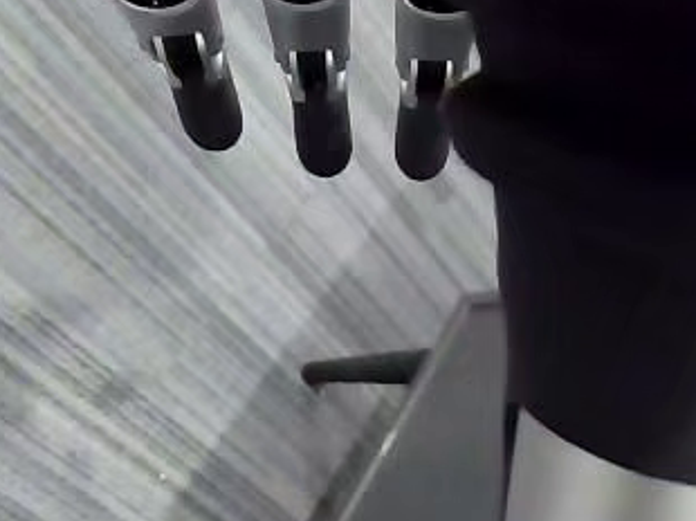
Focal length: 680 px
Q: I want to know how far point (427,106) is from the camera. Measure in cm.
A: Roughly 16.5 centimeters from the viewpoint.
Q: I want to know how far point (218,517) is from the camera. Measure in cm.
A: Roughly 69.0 centimeters from the viewpoint.
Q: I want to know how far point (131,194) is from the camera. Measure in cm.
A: Roughly 66.8 centimeters from the viewpoint.
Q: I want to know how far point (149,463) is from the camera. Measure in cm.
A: Roughly 65.9 centimeters from the viewpoint.
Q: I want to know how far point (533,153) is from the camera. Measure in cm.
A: Roughly 5.5 centimeters from the viewpoint.
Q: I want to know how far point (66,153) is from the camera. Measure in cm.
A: Roughly 63.9 centimeters from the viewpoint.
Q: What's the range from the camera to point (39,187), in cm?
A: It's roughly 62.6 centimeters from the lens.
